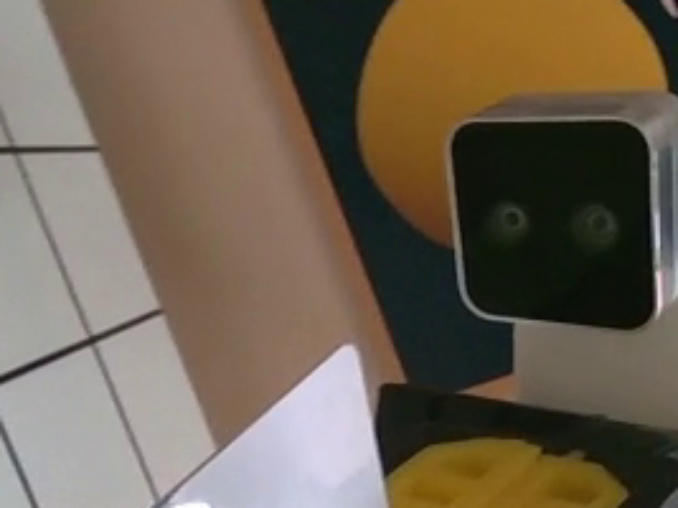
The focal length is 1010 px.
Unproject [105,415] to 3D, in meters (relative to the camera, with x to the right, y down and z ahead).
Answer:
(-0.114, 0.079, 0.488)

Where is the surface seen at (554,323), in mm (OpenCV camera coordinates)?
(41, 13, 191)

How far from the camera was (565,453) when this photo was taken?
0.178 meters

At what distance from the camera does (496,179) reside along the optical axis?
188mm

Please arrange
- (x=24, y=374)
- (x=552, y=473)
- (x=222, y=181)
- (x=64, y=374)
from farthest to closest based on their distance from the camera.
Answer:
(x=222, y=181), (x=64, y=374), (x=24, y=374), (x=552, y=473)

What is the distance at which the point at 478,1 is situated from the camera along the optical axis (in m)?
0.611

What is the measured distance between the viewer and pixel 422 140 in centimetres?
62.3

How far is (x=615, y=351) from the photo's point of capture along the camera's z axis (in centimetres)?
20.2

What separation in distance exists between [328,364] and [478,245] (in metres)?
0.078

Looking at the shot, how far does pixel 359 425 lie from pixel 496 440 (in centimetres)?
6.4

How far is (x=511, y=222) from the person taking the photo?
0.621 feet

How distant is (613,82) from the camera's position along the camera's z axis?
0.600 m

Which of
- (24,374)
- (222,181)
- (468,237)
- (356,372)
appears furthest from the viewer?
(222,181)

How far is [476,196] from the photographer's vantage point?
0.626 ft

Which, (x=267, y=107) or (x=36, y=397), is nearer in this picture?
(x=36, y=397)

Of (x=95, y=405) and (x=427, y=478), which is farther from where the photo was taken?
(x=95, y=405)

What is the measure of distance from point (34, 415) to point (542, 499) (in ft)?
1.046

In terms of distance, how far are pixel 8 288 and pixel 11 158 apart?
0.253 feet

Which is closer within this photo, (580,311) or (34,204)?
(580,311)

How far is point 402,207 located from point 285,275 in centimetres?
8.6

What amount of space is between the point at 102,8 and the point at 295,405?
1.883 feet

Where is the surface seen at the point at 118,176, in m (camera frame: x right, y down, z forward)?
(-0.141, -0.048, 0.652)

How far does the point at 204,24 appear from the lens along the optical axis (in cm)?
63.8
